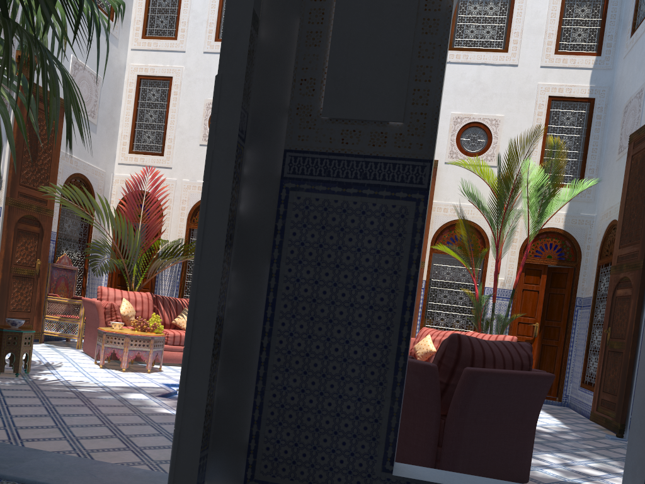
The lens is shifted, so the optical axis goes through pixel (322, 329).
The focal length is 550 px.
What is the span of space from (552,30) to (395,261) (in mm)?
5690

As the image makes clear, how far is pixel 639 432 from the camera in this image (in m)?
1.51

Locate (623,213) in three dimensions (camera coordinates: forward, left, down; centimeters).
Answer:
(466, -254, -97)

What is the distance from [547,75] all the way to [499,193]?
1920 millimetres

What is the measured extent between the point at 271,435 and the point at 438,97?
3.83 ft

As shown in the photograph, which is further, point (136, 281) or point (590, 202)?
point (136, 281)

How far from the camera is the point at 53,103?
244 cm

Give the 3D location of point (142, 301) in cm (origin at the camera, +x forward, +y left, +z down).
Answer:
(557, 182, -28)

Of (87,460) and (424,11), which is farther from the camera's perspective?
(87,460)

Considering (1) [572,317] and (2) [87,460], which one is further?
(1) [572,317]

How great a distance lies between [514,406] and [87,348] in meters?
4.23

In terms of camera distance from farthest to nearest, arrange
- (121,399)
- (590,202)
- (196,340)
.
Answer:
(590,202)
(121,399)
(196,340)

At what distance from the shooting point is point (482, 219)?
20.0ft

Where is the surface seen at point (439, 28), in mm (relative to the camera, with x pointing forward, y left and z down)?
(1671, -356, -912)

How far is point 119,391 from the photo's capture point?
3.68 m

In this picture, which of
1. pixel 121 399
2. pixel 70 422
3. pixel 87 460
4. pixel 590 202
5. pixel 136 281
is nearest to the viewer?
pixel 87 460

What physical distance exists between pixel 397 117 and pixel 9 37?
1.57 metres

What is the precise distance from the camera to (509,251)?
606 centimetres

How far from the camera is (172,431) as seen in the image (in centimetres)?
280

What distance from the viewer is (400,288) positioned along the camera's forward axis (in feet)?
5.57

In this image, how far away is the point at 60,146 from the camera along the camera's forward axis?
5688 millimetres

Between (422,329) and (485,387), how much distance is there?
3.23 m

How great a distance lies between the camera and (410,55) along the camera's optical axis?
5.52ft
